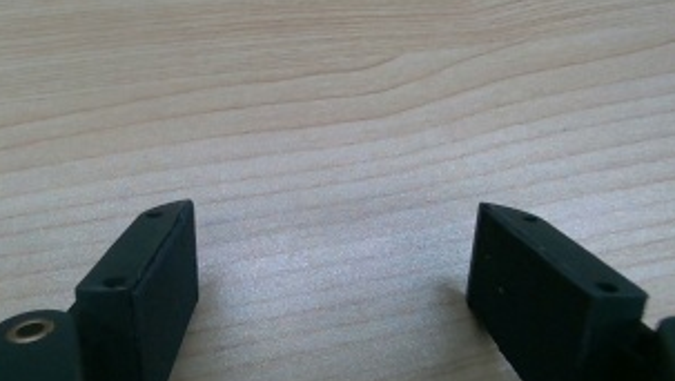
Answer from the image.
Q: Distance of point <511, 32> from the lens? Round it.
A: Estimated at 16 centimetres.
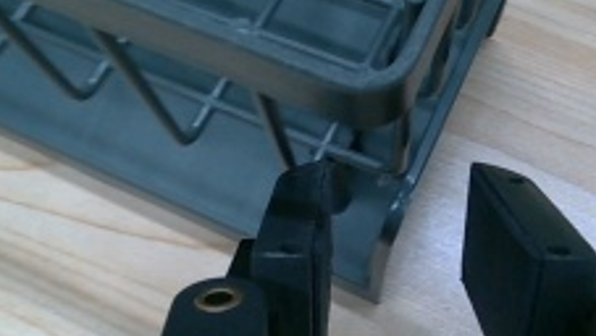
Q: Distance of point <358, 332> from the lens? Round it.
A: Estimated at 15 centimetres.
